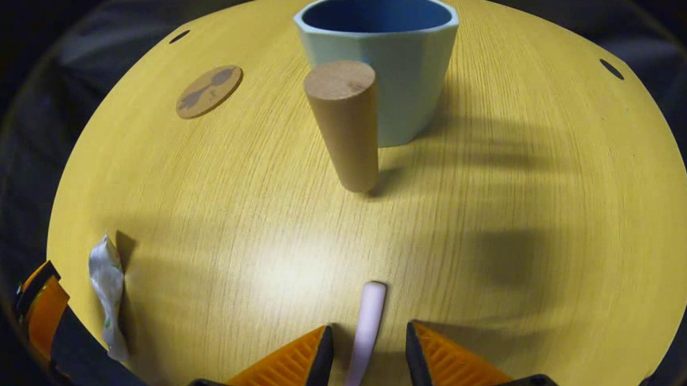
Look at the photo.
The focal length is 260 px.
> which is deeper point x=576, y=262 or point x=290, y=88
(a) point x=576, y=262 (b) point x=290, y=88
b
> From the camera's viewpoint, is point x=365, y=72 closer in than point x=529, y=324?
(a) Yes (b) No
a
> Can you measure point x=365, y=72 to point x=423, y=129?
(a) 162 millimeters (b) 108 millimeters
b
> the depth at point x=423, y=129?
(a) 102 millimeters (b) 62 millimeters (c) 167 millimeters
c
